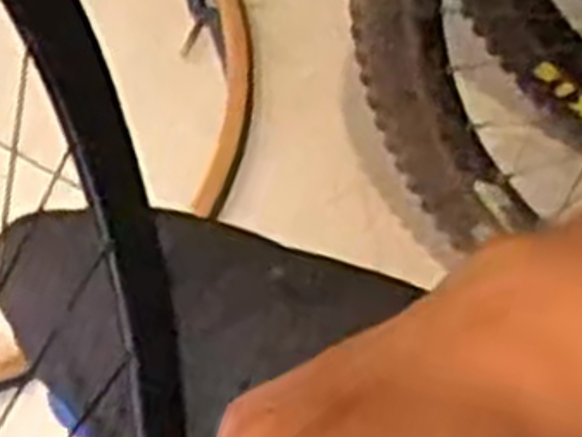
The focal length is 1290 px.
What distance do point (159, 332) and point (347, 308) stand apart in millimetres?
92

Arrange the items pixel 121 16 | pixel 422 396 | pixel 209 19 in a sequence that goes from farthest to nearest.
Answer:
pixel 121 16, pixel 209 19, pixel 422 396

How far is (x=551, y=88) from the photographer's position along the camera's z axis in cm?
116.2

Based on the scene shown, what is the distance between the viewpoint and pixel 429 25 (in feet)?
3.33

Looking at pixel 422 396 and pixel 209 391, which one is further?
pixel 209 391

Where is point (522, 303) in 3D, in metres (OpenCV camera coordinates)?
(0.055, 0.020, 0.315)

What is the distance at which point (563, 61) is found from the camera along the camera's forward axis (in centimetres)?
114.8

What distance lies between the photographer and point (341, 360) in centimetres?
30.6

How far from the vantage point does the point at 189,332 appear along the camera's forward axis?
2.041 ft

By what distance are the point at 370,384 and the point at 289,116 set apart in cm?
98.6

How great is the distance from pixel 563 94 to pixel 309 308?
59.6 cm

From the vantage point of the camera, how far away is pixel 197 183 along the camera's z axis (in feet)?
4.31

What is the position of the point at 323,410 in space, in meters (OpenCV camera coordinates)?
(0.007, 0.042, 0.289)

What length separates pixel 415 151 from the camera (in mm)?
1064

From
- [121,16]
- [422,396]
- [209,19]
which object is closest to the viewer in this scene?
[422,396]

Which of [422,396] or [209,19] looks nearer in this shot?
[422,396]

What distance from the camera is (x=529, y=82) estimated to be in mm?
1157

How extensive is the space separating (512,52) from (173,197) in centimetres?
39.0

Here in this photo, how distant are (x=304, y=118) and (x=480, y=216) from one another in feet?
0.84

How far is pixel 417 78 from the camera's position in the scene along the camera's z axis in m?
1.03

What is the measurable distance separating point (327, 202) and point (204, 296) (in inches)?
26.43

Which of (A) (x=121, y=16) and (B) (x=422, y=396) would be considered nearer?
(B) (x=422, y=396)

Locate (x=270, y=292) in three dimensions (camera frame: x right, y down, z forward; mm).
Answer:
(-10, 36, 638)
